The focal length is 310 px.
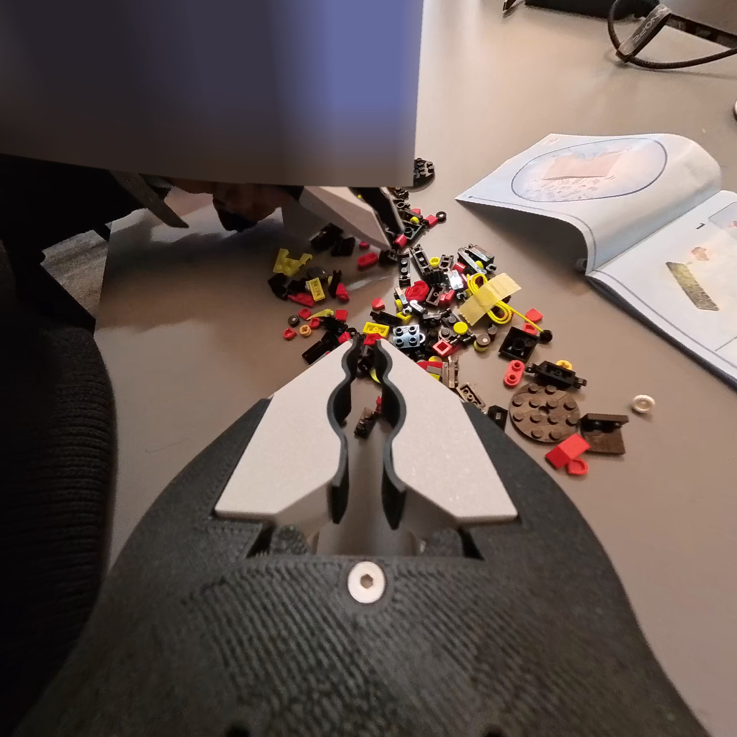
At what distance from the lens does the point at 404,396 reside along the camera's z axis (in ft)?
0.317

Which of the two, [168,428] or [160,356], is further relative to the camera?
[160,356]

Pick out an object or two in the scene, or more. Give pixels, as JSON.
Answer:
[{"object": "cable", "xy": [661, 66]}]

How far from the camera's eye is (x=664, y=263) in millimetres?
176

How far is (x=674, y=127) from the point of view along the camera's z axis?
0.228 m

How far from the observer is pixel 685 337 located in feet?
0.517

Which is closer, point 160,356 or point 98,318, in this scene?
point 160,356

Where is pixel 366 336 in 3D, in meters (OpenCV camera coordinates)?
(-0.001, -0.021, 0.199)

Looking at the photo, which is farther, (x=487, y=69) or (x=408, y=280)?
(x=487, y=69)

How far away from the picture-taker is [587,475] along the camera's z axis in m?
0.143

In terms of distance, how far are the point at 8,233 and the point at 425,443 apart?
15.87 inches

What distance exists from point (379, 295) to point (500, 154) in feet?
0.546

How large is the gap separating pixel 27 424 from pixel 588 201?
1.139ft

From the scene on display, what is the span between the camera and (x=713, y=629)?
0.113 metres

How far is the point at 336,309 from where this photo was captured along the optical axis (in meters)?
0.220

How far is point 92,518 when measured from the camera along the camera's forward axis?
0.174 meters

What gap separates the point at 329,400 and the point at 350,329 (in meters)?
0.114

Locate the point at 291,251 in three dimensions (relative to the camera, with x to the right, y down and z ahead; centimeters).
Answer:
(-6.5, -9.8, 25.8)
